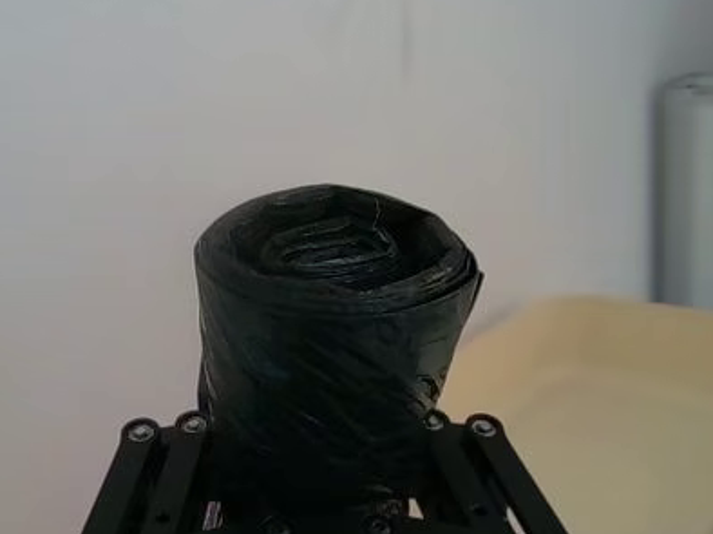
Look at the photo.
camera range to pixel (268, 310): 11.6 cm.
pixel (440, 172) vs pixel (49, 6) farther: Pixel (440, 172).
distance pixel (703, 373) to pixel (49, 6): 56.9 cm.
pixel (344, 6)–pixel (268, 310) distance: 44.0 cm.
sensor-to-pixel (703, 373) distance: 62.3 cm.
